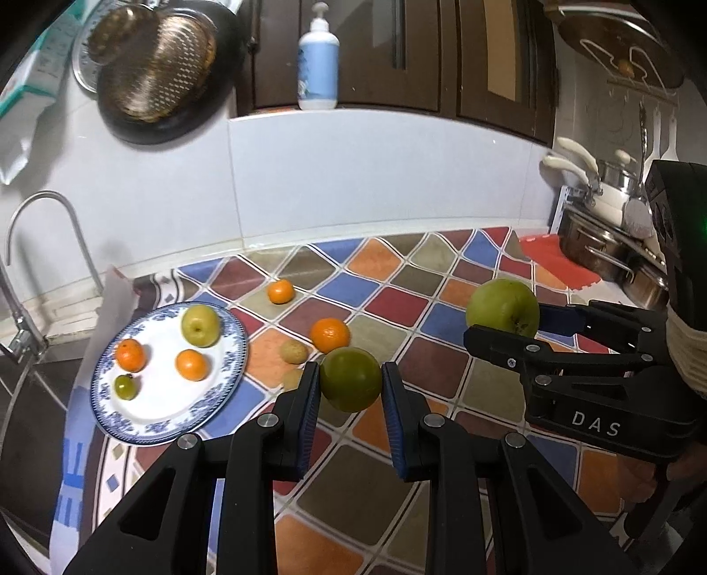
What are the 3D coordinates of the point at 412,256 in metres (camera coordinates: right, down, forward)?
(0.104, -0.074, 0.446)

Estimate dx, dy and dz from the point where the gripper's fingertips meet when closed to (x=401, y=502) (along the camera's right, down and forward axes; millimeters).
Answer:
(38, 116, 28)

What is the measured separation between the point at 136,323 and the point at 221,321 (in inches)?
5.63

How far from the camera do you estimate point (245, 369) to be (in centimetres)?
26.3

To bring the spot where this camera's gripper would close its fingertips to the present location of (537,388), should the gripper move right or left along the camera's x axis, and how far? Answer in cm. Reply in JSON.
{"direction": "right", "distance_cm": 7.1}

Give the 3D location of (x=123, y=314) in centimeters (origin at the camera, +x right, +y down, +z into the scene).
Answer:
(-33.7, 2.1, 30.0)

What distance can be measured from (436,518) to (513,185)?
2.030 ft

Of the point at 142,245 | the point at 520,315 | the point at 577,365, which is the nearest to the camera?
the point at 577,365

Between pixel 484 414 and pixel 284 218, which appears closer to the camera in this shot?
pixel 484 414

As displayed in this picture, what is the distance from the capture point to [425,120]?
35.7 centimetres

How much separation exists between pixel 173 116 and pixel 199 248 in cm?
21.0

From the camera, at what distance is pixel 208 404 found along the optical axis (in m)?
0.21

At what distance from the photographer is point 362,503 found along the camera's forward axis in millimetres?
160

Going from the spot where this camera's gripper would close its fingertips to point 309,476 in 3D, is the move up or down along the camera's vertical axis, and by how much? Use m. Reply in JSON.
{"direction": "down", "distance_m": 0.102}

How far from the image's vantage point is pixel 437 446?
6.7 centimetres

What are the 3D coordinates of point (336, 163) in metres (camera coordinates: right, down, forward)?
(-0.021, -0.203, 0.368)

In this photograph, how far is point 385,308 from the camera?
350 mm

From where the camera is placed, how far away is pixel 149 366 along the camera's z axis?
9.95 inches

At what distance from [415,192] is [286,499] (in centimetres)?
45.8

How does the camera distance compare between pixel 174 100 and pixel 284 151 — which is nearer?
pixel 174 100

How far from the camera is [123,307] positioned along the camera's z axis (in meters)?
0.30

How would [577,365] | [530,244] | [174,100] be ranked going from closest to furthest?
1. [577,365]
2. [174,100]
3. [530,244]

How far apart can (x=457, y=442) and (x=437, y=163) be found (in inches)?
17.89

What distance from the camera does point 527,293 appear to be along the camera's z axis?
140 millimetres

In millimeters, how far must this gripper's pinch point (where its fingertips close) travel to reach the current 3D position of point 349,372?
24

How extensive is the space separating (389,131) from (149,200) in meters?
0.38

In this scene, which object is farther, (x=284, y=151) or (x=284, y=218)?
(x=284, y=218)
